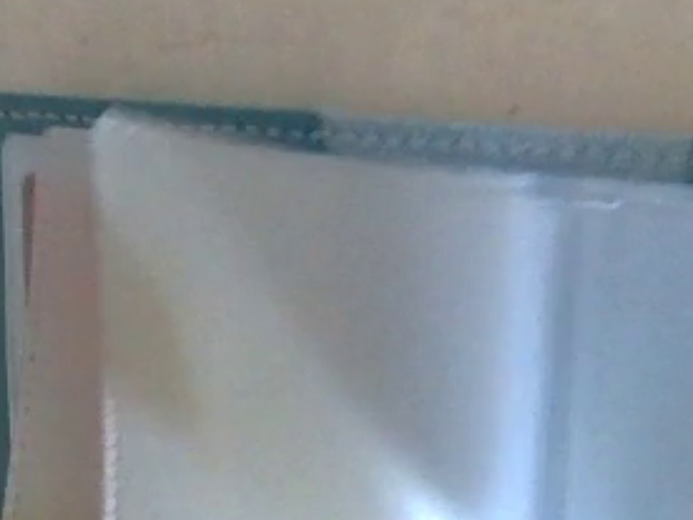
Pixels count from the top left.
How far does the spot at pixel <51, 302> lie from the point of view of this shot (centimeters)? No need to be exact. About 14 centimeters
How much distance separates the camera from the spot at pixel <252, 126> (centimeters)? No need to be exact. About 13 centimeters
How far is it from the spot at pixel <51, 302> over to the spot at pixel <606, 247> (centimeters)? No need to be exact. About 8 centimeters
